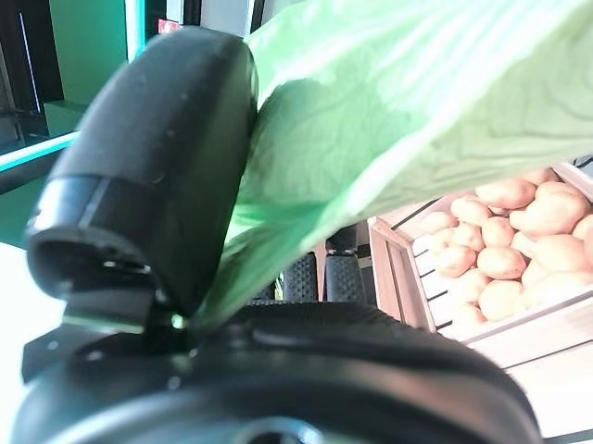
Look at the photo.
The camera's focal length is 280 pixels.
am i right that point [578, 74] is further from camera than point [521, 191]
no
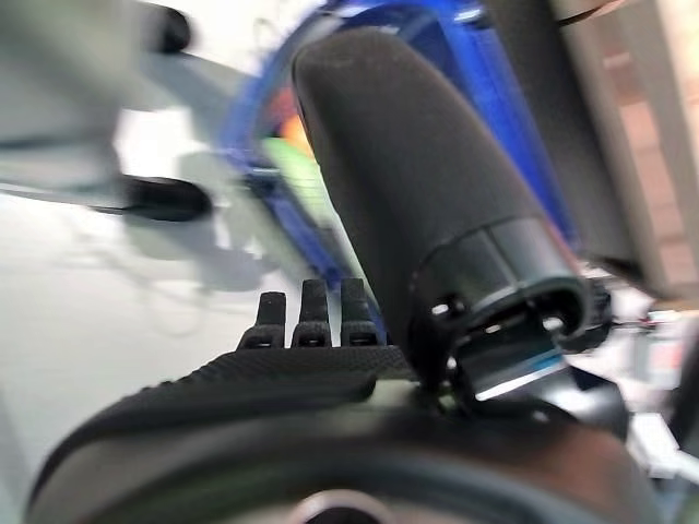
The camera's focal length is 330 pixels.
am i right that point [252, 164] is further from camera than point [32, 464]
no
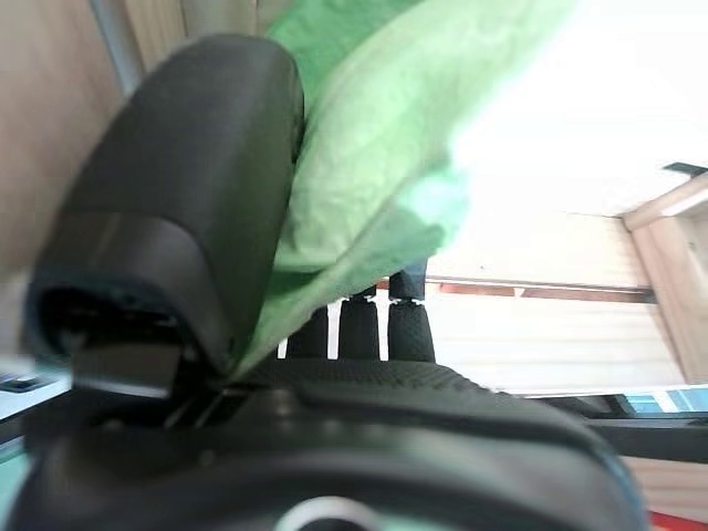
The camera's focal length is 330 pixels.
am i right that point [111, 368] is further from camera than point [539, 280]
no
